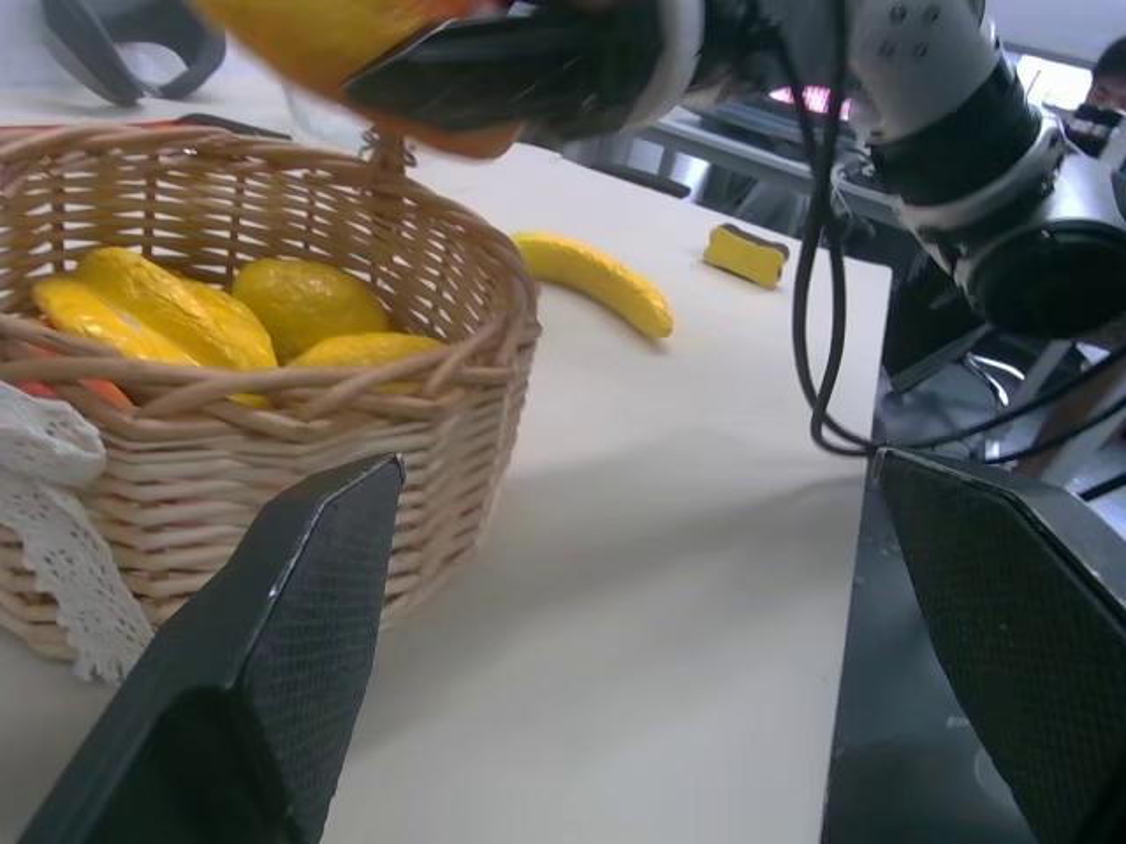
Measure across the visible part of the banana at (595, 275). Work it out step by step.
True span ≈ 3.1 cm
Edge pixels: (586, 295), (606, 256)
Span in the image = √((606 - 586)² + (295 - 256)²) = 44 px
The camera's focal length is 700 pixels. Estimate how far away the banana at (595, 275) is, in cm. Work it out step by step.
Distance from the camera = focal length × true span / span in the image = 700 × 3.1 / 44 = 49.3 cm
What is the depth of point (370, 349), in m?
0.26
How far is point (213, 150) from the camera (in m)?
0.28
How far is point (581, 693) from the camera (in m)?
0.23
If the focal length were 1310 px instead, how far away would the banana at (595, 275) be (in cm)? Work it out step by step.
Distance from the camera = focal length × true span / span in the image = 1310 × 3.1 / 44 = 92.3 cm
